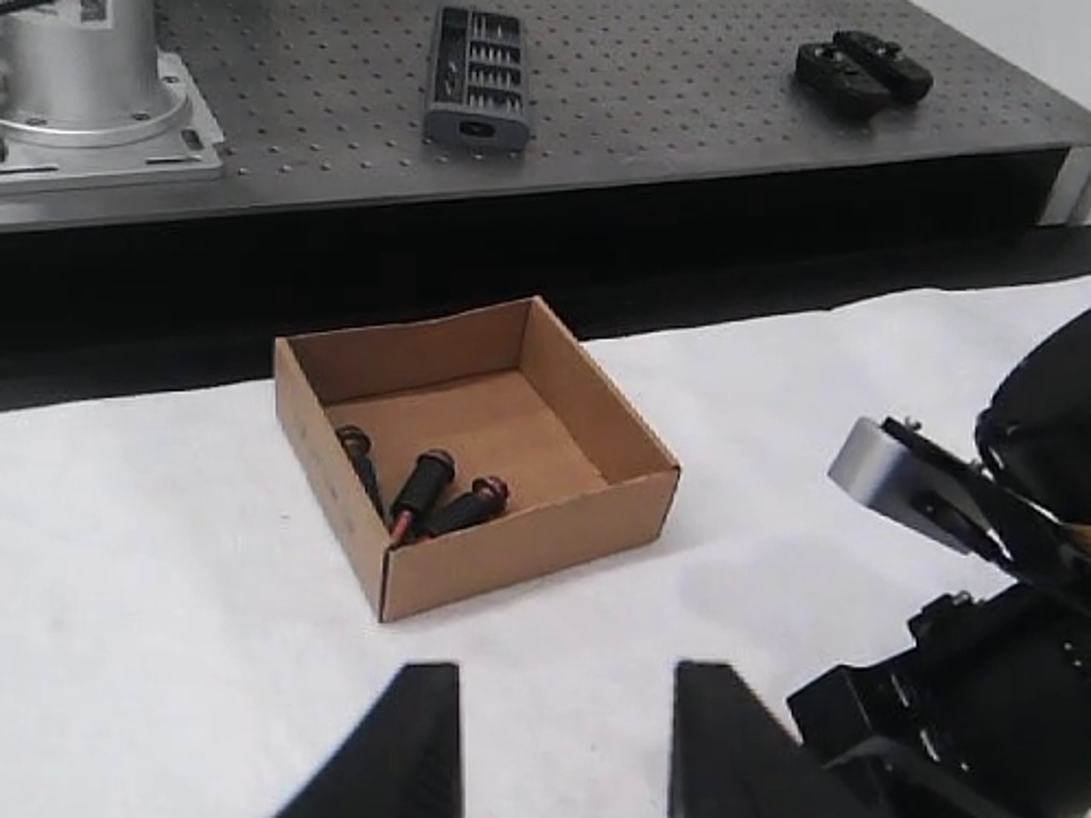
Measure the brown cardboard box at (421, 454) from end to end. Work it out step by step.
True size: about 15.7 cm
Opposite edges: (313, 487), (622, 394)
Size in pixels = sqrt((622 - 313)^2 + (487 - 394)^2) = 323 px
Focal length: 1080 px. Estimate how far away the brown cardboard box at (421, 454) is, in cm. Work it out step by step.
Depth = focal length * true size / size in pixels = 1080 * 15.7 / 323 = 52.5 cm
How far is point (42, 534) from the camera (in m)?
0.473
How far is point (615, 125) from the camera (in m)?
0.747
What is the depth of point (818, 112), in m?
0.823
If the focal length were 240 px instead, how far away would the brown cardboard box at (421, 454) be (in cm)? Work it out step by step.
Depth = focal length * true size / size in pixels = 240 * 15.7 / 323 = 11.7 cm
